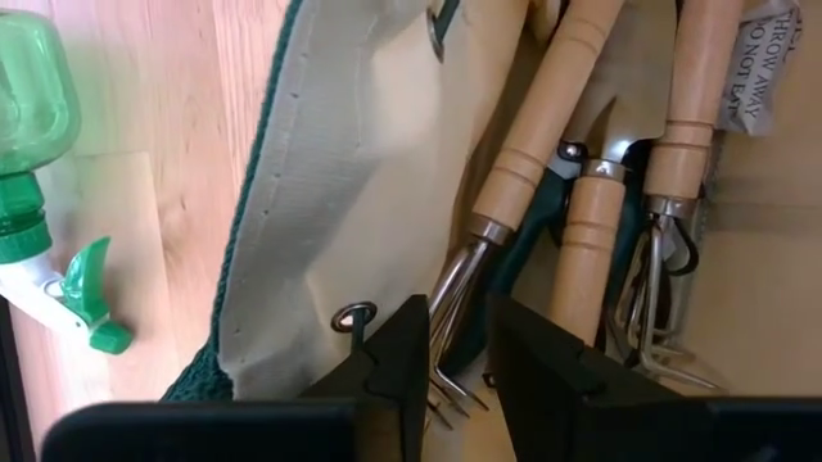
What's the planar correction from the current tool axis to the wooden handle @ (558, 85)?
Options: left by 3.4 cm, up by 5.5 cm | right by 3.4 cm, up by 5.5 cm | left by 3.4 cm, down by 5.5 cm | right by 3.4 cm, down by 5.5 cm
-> right by 3.4 cm, up by 5.5 cm
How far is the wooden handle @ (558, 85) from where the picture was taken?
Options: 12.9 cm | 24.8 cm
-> 12.9 cm
